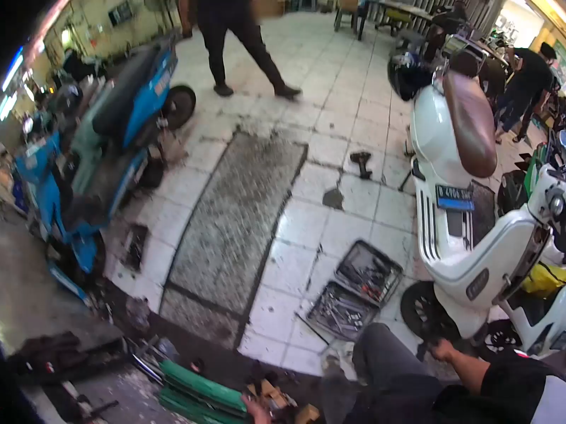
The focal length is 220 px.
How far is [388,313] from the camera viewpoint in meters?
1.083

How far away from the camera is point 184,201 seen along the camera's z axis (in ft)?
4.666

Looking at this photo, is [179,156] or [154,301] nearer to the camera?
[154,301]

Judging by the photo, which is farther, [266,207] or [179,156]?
[179,156]

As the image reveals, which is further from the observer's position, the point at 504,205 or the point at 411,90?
the point at 504,205

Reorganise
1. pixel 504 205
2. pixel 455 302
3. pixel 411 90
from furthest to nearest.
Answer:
pixel 504 205, pixel 411 90, pixel 455 302

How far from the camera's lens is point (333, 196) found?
139.0cm

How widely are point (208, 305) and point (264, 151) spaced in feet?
3.625

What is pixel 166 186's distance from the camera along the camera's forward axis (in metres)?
1.482

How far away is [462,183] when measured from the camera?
2.976 ft

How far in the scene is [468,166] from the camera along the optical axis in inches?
26.92

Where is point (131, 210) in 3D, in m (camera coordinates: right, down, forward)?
(-1.214, -0.024, 1.423)

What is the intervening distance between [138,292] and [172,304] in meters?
0.314

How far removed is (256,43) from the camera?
1.325 meters

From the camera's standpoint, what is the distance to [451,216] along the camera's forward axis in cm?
87.2

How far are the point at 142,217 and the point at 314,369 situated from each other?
157.3 cm

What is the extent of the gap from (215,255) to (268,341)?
621 mm

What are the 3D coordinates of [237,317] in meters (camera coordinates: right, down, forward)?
(-0.285, 0.615, 1.160)

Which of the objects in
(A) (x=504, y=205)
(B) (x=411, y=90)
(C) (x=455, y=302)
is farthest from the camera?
(A) (x=504, y=205)

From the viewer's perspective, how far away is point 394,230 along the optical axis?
4.222 ft

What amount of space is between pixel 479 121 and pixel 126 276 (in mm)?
2361

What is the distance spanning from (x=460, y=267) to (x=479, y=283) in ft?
0.333

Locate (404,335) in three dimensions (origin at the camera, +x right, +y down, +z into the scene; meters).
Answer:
(0.737, 0.773, 1.032)
